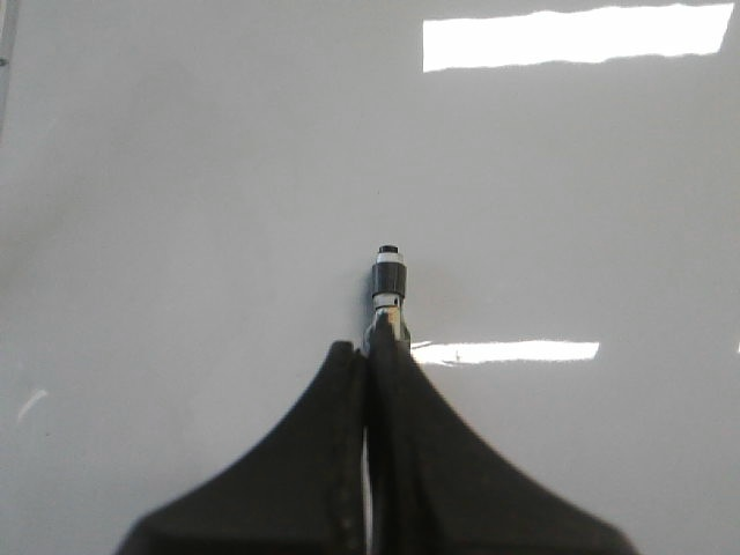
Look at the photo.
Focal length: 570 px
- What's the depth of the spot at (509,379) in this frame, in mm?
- 372 millimeters.
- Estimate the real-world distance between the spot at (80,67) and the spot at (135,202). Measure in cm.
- 12.0 centimeters.
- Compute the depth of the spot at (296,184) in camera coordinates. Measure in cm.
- 40.7 centimeters.
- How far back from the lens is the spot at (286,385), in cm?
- 37.1 centimeters.
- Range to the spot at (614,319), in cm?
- 38.3 centimeters.
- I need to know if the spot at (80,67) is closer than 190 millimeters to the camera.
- No.
